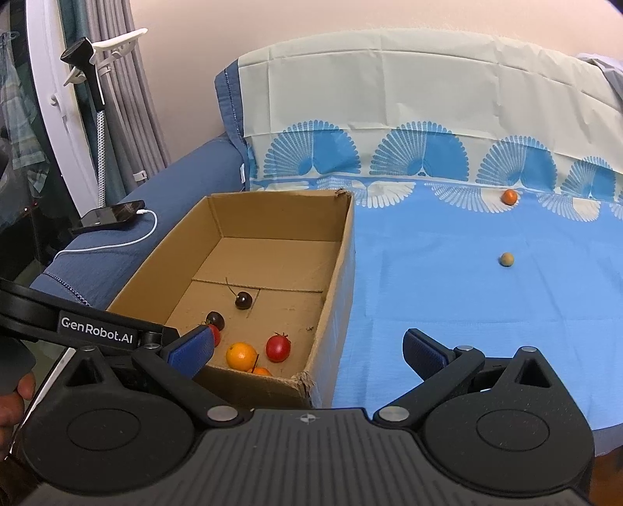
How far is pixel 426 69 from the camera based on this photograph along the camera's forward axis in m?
0.577

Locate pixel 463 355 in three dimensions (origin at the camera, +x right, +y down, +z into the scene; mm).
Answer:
(50, 31, 81)

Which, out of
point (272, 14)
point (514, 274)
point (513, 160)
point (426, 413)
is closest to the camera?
point (426, 413)

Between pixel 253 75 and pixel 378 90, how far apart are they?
1.138 feet

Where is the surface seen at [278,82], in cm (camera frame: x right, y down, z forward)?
(-8.2, -48.1, 68.2)

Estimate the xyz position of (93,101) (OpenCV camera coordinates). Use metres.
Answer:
(-0.661, -0.487, 0.608)

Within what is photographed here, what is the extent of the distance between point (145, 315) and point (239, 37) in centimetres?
89.6

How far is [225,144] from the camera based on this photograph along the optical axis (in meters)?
0.771

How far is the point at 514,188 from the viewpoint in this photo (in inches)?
25.27

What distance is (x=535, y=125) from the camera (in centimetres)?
54.5

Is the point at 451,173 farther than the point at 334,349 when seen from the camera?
Yes

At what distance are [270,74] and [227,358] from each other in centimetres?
71.5

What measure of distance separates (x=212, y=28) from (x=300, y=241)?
848 mm

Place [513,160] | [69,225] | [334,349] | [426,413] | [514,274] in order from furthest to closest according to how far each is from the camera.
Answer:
[69,225] → [513,160] → [514,274] → [334,349] → [426,413]

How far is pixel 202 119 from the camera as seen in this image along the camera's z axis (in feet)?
3.173

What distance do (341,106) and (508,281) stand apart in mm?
569

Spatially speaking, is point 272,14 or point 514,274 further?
point 272,14

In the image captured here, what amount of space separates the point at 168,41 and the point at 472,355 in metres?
1.242

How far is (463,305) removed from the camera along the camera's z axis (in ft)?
1.324

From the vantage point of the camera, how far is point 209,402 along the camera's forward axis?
0.061 meters

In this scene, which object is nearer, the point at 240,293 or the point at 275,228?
the point at 240,293

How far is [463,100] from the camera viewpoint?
0.588 metres

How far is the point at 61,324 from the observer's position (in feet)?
0.302
